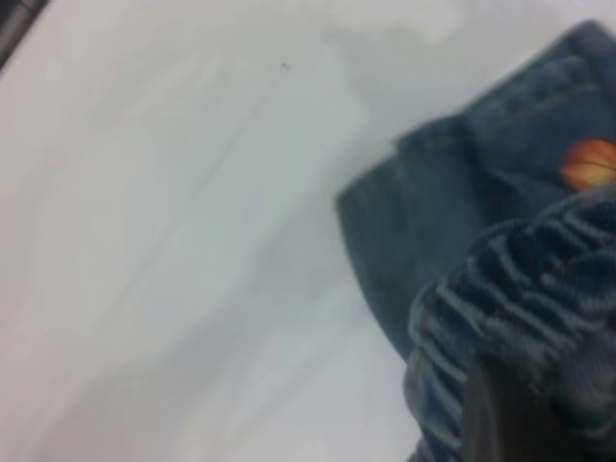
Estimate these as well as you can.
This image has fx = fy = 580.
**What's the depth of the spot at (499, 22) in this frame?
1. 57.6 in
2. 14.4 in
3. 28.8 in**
2

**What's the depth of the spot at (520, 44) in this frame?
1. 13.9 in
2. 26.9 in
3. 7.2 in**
1

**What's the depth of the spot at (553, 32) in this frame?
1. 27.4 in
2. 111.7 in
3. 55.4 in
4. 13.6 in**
4

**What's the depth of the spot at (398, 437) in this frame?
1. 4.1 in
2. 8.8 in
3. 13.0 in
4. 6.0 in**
3

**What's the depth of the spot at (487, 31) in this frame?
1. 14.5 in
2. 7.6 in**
1

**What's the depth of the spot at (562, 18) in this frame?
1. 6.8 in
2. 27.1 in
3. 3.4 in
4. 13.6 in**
4

